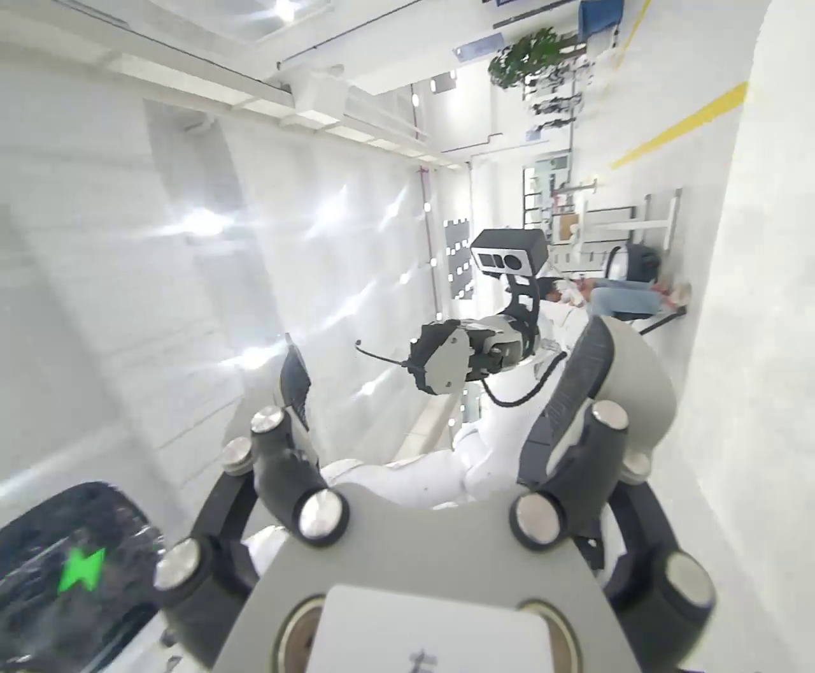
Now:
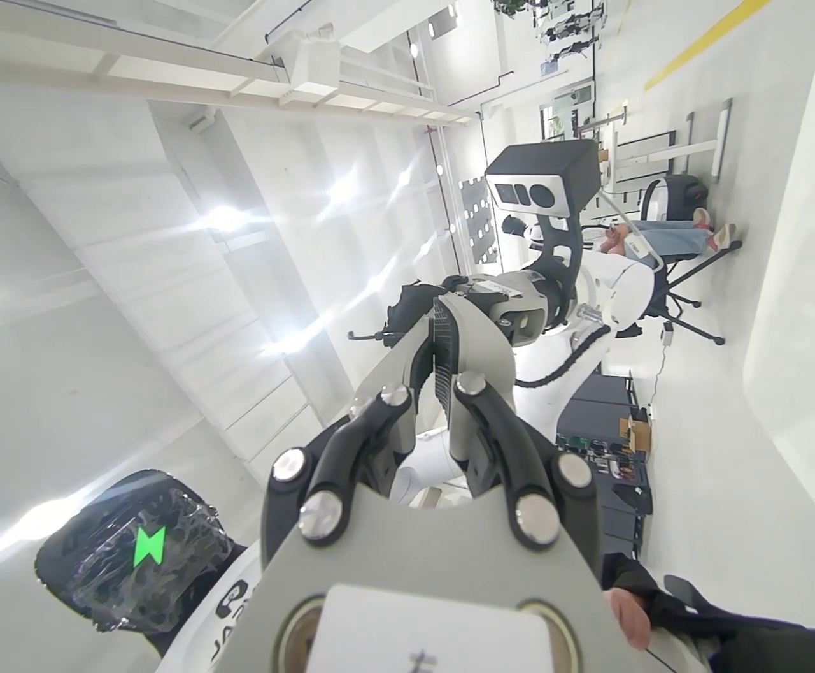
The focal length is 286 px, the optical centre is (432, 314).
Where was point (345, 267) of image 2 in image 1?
[322, 287]
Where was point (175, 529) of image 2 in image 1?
[116, 550]
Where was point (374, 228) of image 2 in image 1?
[357, 252]
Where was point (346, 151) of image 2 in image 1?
[340, 177]
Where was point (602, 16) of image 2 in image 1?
[580, 102]
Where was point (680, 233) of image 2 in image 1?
[637, 294]
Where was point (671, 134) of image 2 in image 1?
[632, 208]
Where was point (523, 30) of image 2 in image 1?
[513, 102]
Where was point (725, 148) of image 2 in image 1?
[675, 228]
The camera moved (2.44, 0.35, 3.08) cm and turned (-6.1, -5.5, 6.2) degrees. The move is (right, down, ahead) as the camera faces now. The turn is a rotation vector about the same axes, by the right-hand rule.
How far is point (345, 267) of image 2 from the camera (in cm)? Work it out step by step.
Match in image 1: (322, 287)
Lens distortion: small
With the camera's turn undone = (322, 287) rotated by (6.1, 5.5, -6.2) degrees = (347, 268)
Disparity in x = 347 - 345 = 2 px, too small to triangulate
Depth by eye ≈ 457.6 cm
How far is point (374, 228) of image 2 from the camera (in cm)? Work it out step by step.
Match in image 1: (357, 252)
Lens distortion: small
With the camera's turn undone = (357, 252) rotated by (6.1, 5.5, -6.2) degrees = (376, 228)
Disparity in x = 376 - 374 = 2 px, too small to triangulate
Depth by eye ≈ 497.7 cm
